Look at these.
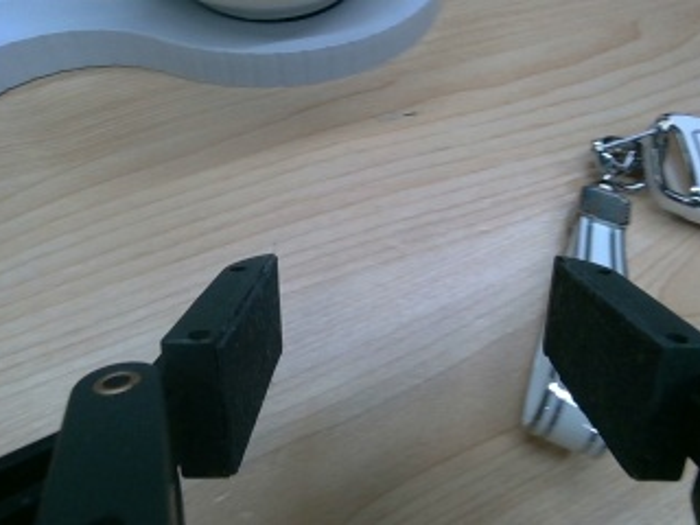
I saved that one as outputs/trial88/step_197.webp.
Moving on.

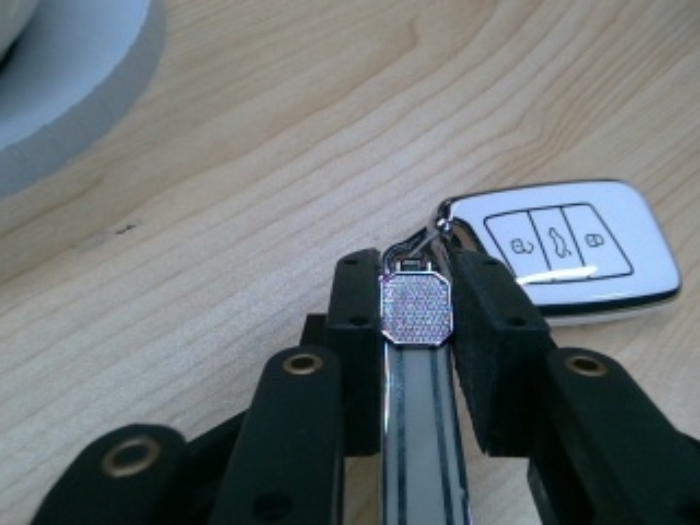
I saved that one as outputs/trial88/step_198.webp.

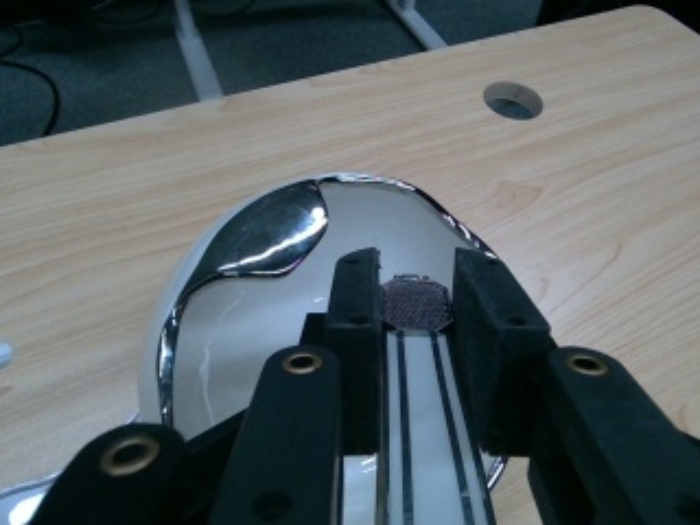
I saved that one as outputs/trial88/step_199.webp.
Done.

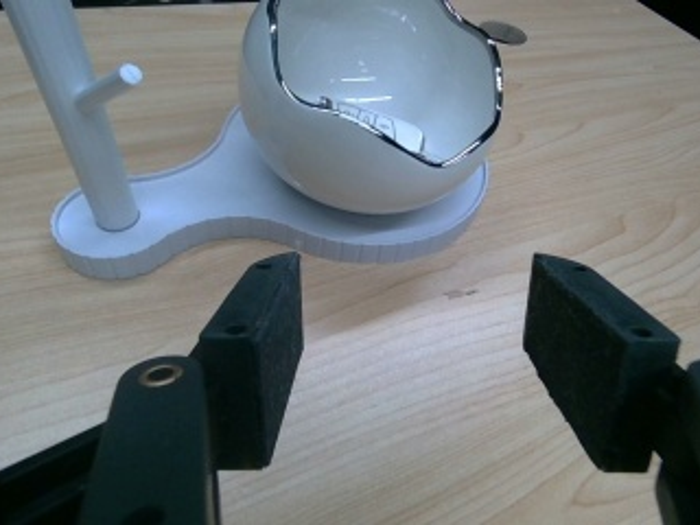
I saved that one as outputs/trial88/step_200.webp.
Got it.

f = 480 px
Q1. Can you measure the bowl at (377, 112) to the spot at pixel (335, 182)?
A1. About 9.3 centimeters

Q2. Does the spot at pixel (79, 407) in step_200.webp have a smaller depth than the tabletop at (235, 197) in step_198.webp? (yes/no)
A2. No

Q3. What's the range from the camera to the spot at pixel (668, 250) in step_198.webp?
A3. About 12.8 centimeters

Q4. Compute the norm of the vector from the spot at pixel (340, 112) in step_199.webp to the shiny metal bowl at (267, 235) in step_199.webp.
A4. About 24.2 centimeters

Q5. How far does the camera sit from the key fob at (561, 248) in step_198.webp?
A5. About 12.4 centimeters

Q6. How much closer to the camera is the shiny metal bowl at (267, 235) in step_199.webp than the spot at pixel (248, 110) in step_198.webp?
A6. 2.3 centimeters

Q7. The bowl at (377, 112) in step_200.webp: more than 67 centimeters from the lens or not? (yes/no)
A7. No

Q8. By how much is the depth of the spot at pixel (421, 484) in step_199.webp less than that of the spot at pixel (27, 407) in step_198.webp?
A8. 5.0 centimeters

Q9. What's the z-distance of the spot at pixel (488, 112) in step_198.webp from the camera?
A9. About 17.1 centimeters

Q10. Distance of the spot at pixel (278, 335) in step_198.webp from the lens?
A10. About 12.8 centimeters

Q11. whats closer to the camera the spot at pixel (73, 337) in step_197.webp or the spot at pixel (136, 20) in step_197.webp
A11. The spot at pixel (73, 337) in step_197.webp

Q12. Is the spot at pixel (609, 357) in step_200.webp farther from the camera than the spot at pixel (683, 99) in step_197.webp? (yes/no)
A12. No

